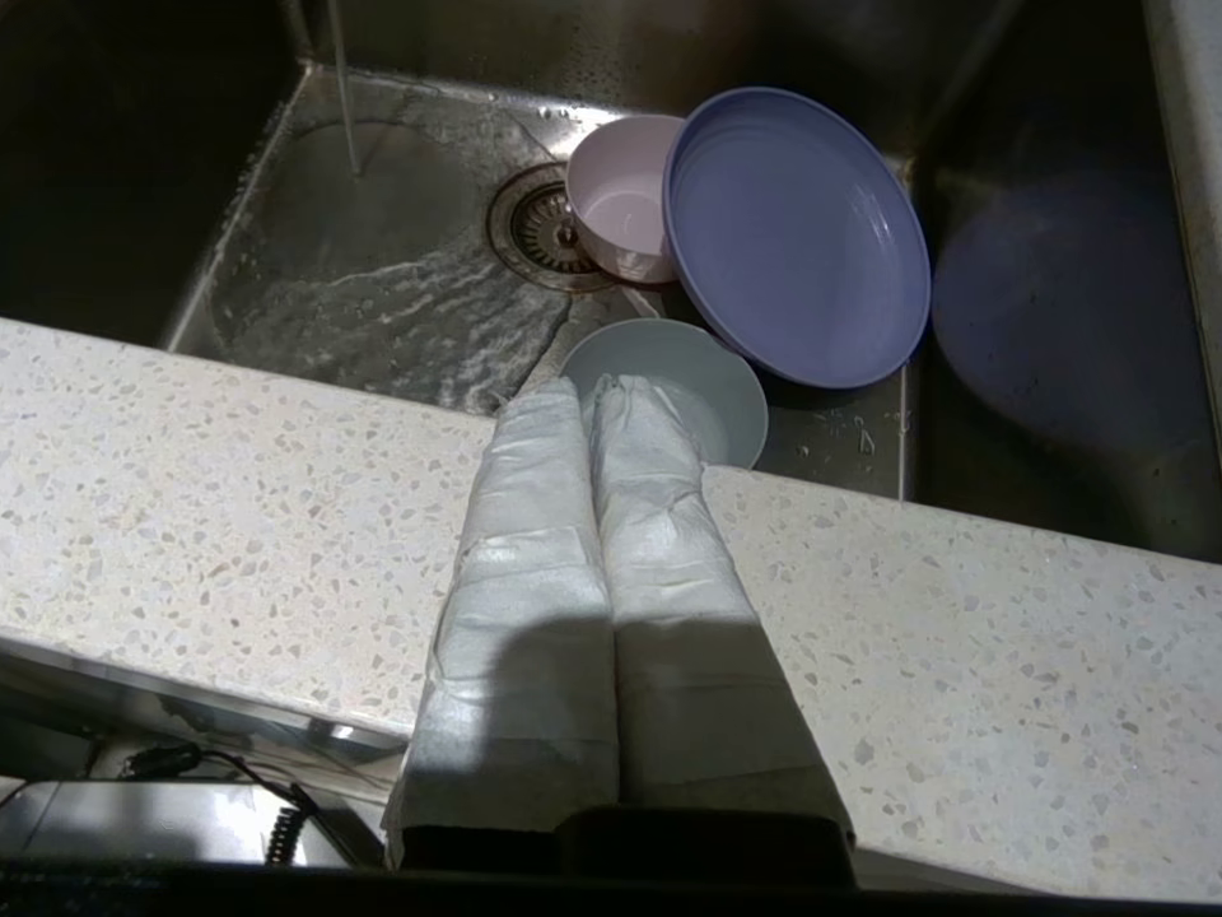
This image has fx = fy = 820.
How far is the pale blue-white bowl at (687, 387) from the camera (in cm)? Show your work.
True size ≈ 11.9 cm
Edges: (584, 338), (768, 426)
Size in pixels = √((768 − 584)² + (426 − 338)²) = 204 px
Depth = focal length × true size ÷ size in pixels = 820 × 11.9 ÷ 204 = 47.8 cm
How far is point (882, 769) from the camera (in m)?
0.209
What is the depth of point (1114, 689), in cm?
21.6
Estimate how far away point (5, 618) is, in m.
0.232
